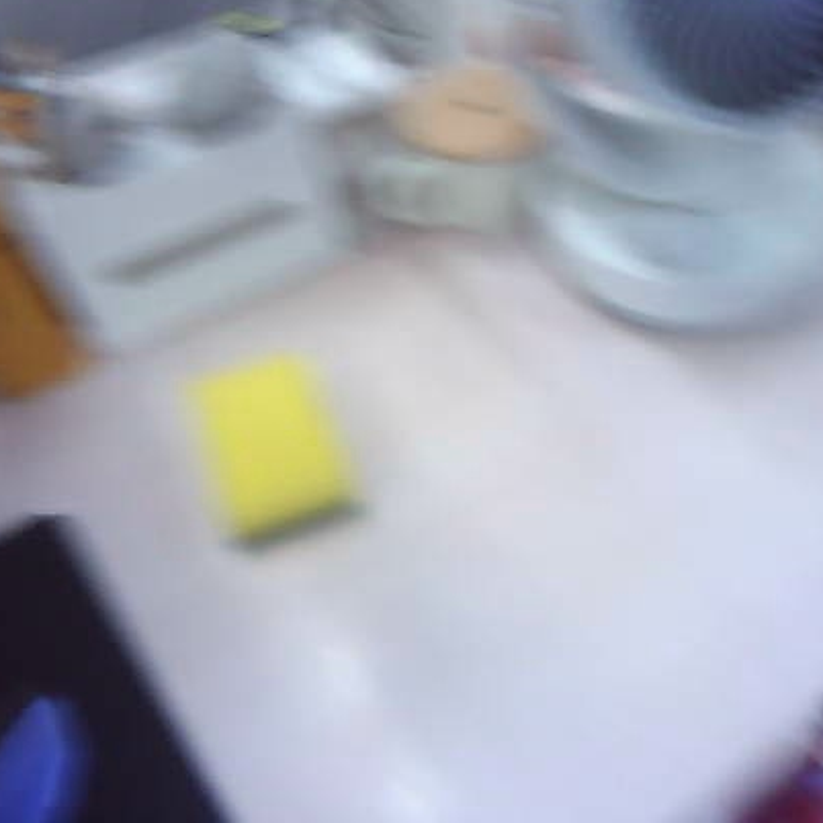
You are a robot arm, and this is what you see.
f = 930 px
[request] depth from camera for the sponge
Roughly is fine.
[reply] 50 cm
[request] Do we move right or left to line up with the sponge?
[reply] left
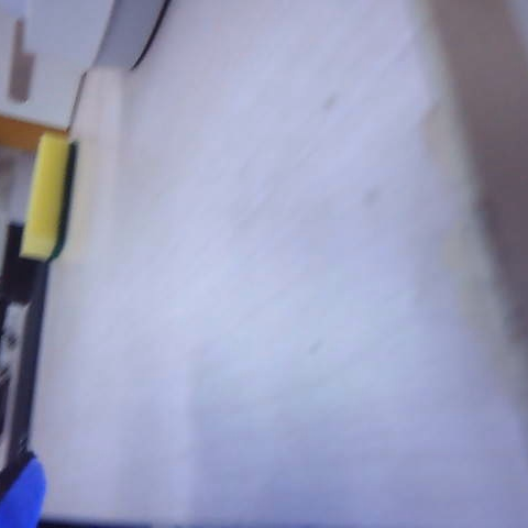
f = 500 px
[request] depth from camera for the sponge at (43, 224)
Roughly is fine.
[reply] 45 cm
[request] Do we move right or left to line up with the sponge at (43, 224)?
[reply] left
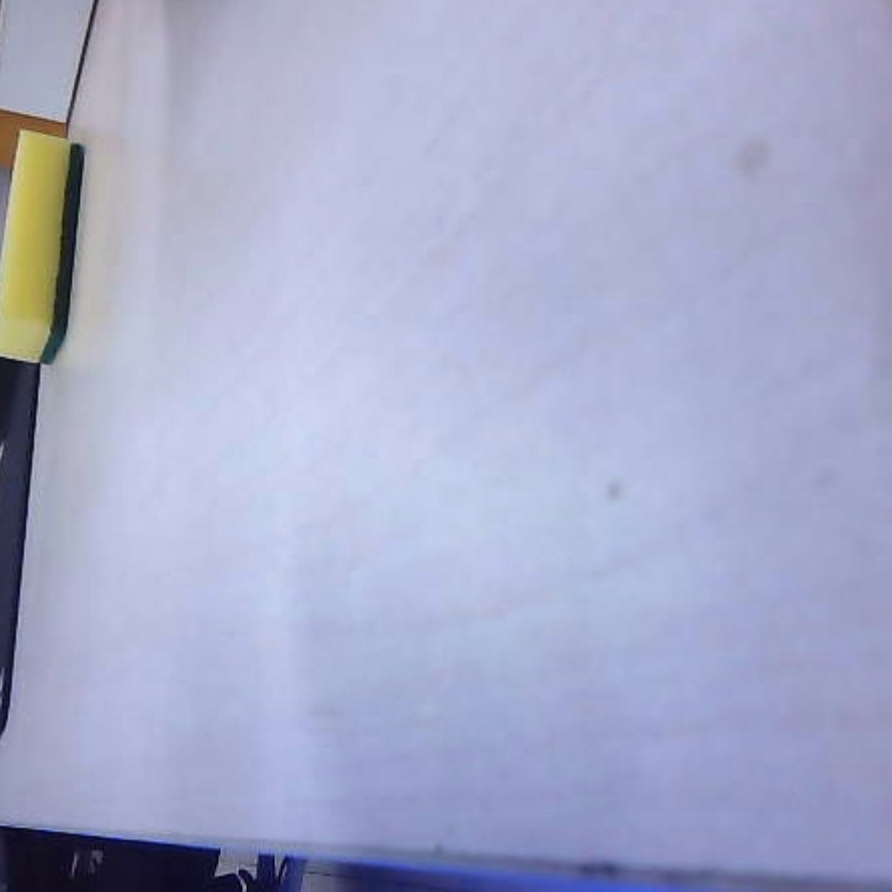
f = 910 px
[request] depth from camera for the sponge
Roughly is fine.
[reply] 46 cm
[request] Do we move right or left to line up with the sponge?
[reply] left
